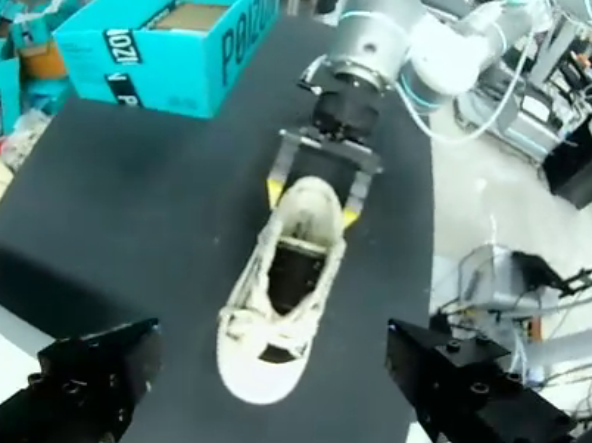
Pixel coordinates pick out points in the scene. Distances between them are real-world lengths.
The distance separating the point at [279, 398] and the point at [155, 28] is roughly 74.2cm.
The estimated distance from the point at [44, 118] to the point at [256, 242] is 158.8cm.
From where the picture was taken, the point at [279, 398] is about 28.2cm away.
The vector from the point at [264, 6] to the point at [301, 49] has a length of 12.4cm.
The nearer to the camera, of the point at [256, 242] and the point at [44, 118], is the point at [256, 242].
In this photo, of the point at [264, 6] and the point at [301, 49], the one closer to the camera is the point at [264, 6].
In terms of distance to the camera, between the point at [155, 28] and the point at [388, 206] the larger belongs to the point at [155, 28].
